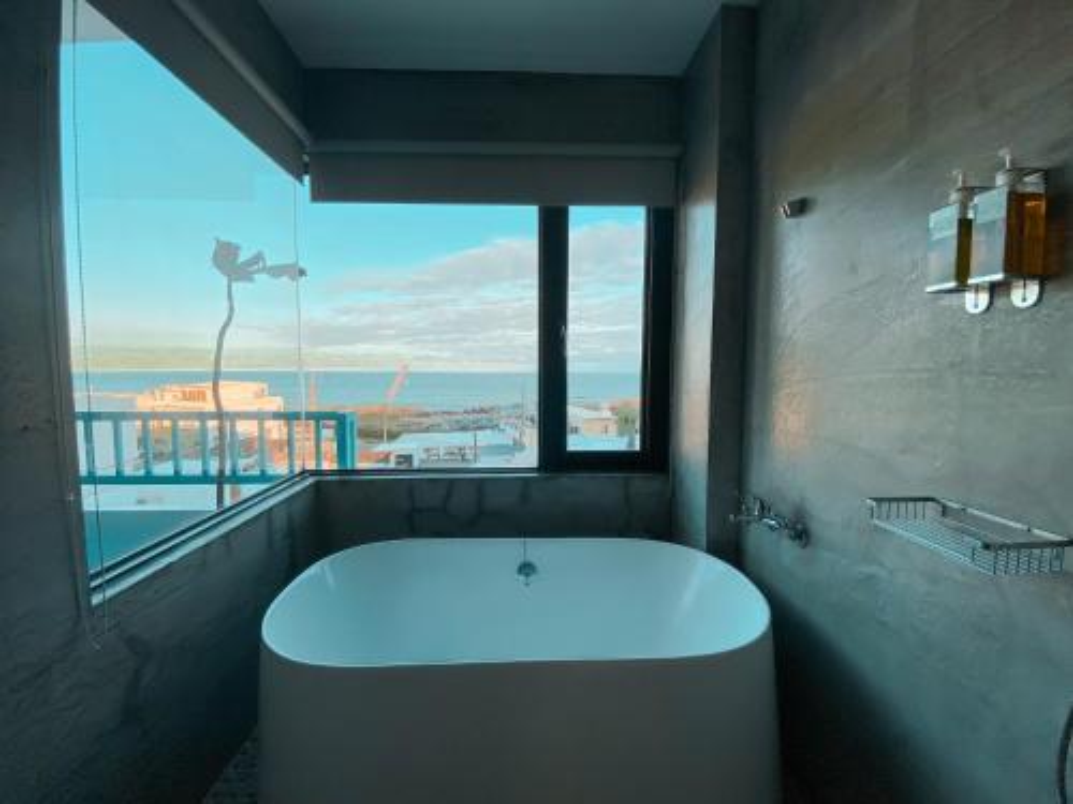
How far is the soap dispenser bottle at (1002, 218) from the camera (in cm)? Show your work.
Endpoints: (1009, 151), (1002, 283)
True size ≈ 20.7 cm
Size in pixels = √((1009 - 1002)² + (283 - 151)²) = 132 px
Focal length ≈ 560 px
Distance from the camera = focal length × true size / size in pixels = 560 × 20.7 / 132 = 87.8 cm
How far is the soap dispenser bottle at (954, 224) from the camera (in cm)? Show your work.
Endpoints: (957, 170), (942, 293)
True size ≈ 22.0 cm
Size in pixels = √((957 - 942)² + (293 - 170)²) = 124 px
Distance from the camera = focal length × true size / size in pixels = 560 × 22.0 / 124 = 99.4 cm
